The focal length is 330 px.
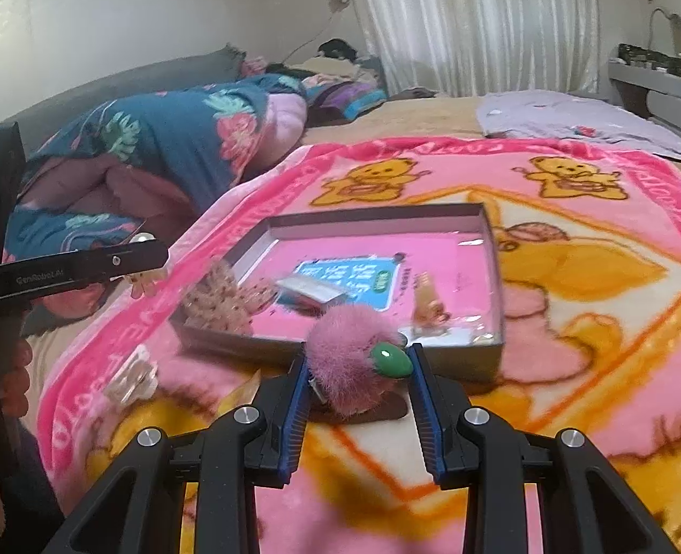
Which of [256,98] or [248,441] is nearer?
[248,441]

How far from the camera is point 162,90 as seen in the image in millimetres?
1335

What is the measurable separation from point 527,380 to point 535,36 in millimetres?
2830

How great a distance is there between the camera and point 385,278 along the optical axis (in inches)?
13.20

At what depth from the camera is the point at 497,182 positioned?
0.48m

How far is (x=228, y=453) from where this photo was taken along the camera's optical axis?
65mm

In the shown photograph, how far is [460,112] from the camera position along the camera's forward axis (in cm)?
105.8

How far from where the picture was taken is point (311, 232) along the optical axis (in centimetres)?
45.2

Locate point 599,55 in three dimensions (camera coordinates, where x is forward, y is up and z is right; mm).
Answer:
(1576, 1829, 2094)

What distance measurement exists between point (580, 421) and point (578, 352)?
0.211ft

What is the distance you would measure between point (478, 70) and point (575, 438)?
2.82m

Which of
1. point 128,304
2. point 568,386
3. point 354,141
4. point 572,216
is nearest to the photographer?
point 568,386

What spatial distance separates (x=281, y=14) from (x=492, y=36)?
1.84 meters

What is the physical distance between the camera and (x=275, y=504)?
0.17m

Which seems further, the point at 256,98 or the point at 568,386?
the point at 256,98

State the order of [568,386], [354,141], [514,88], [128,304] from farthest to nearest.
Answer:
[514,88], [354,141], [128,304], [568,386]

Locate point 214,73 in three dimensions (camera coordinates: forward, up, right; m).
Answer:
(1.624, 1.231, -0.792)

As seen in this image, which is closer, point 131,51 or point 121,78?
point 121,78

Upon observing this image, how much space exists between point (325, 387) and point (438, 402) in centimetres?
4.2

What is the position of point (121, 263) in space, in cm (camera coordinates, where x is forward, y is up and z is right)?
(16.2, 0.7, -12.9)

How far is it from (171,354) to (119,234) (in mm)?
339

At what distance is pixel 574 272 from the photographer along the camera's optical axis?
0.27m

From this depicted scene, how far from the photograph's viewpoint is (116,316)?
1.321 ft
